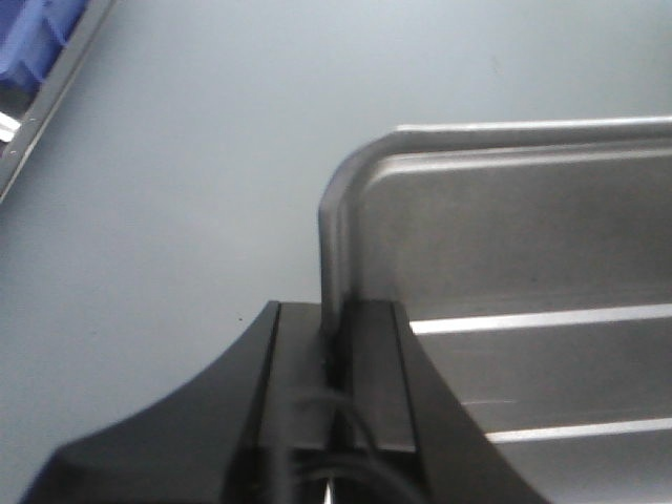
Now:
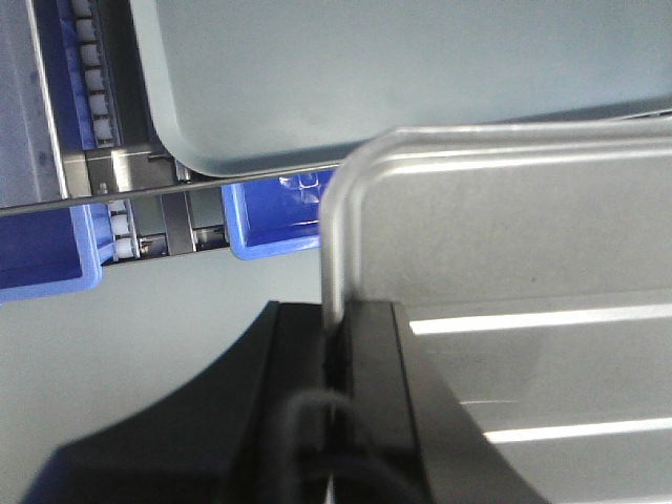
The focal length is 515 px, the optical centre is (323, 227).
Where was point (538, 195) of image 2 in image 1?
[537, 196]
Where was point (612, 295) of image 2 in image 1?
[611, 294]
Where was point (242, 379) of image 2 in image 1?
on the gripper
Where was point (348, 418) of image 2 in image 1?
on the gripper
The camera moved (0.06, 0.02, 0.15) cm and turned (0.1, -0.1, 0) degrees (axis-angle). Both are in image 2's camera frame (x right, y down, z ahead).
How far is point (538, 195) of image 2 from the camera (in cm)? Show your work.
In image 1: (537, 196)
Lens distortion: small
With the camera's turn undone = (537, 196) rotated by (-0.1, 0.1, 0) degrees = (538, 197)
Disparity in y = 197 - 195 = 2 px, too small to triangulate
Estimated depth ≈ 12.9 cm
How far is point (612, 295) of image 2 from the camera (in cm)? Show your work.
In image 1: (611, 294)
Lens distortion: small
With the camera's turn undone = (611, 294) rotated by (-0.1, 0.1, 0) degrees = (612, 295)
Disparity in x = 612 - 612 = 0 px, too small to triangulate
Estimated depth ≈ 14.5 cm
